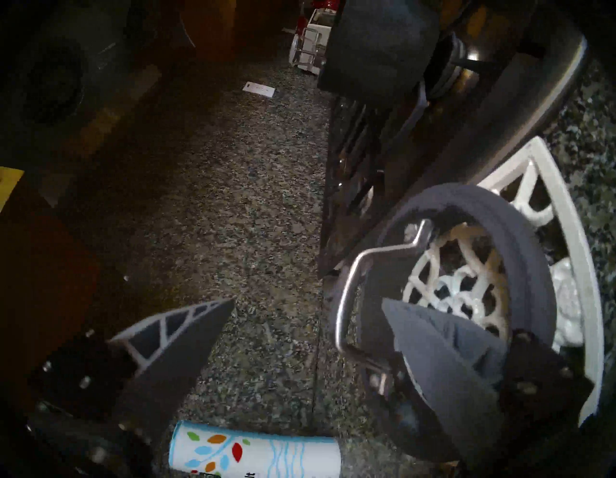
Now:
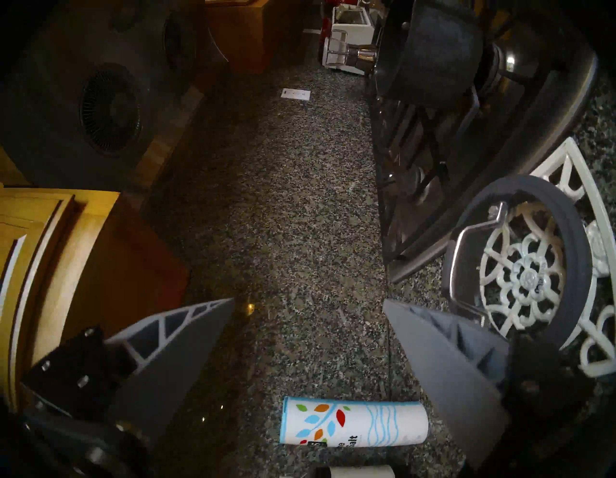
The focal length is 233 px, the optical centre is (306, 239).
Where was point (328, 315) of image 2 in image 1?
[251, 329]
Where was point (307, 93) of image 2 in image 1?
[271, 89]
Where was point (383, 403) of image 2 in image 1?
[292, 439]
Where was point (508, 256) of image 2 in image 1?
[435, 291]
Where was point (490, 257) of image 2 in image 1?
[415, 289]
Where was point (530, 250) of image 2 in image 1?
[463, 287]
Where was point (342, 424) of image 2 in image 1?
[237, 459]
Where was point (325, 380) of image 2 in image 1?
[239, 402]
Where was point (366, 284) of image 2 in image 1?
[299, 298]
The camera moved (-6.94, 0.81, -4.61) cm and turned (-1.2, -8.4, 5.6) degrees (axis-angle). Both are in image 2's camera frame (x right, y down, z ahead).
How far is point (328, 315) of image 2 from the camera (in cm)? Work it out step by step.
Same point in image 1: (251, 329)
Lens distortion: small
With the camera's turn undone = (251, 329) rotated by (1.2, 8.4, -5.6) degrees = (295, 325)
Parallax in x = 295 − 328 = -33 px
Pixels from centre = 295 − 306 = -11 px
Depth = (focal length × move right − pixels from centre × move ahead) ÷ parallax = (233 × (-6.94) − (-11) × (-4.61)) ÷ (-33) = (-1617.02 − 50.71) ÷ (-33) = -1667.73 ÷ (-33) = 50.5 cm
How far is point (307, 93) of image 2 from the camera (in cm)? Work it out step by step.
Same point in image 1: (271, 89)
Lens distortion: too large to triangulate
Estimated depth ≈ 89.4 cm
